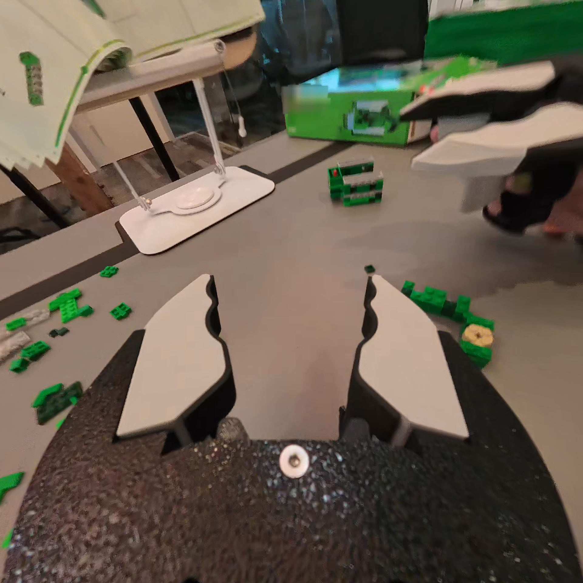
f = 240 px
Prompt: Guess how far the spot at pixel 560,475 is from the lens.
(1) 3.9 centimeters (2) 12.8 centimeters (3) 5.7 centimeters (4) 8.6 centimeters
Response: (2) 12.8 centimeters

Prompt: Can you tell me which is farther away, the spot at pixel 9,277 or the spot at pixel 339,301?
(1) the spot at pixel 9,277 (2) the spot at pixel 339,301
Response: (1) the spot at pixel 9,277

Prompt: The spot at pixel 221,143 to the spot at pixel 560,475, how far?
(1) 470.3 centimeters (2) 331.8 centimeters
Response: (2) 331.8 centimeters

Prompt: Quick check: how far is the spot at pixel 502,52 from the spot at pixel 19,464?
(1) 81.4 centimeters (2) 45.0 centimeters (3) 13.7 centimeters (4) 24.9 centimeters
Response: (1) 81.4 centimeters

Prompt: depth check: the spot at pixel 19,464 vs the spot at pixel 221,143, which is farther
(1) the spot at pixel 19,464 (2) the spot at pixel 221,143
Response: (2) the spot at pixel 221,143

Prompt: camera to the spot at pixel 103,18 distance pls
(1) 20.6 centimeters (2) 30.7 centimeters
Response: (1) 20.6 centimeters

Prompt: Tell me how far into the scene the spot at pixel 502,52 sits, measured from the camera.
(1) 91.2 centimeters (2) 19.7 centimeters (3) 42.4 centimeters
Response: (3) 42.4 centimeters

